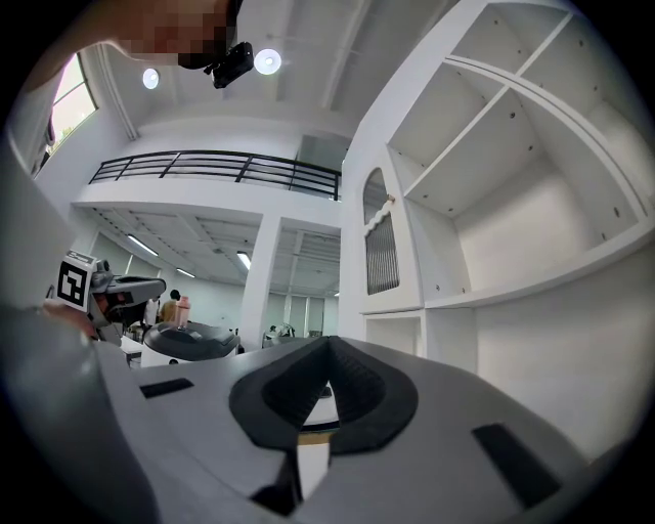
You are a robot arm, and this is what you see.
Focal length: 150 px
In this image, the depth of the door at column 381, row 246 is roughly 1.7 feet.
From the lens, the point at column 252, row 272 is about 4.8 feet away.
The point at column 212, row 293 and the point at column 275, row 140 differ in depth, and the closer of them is the point at column 275, row 140.
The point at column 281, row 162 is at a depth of 7.6 feet.
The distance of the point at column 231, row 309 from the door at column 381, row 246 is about 18.9 feet.
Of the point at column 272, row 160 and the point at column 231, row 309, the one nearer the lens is the point at column 272, row 160.
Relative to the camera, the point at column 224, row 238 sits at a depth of 8.9 feet.
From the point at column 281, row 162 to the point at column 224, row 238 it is 6.0 feet.
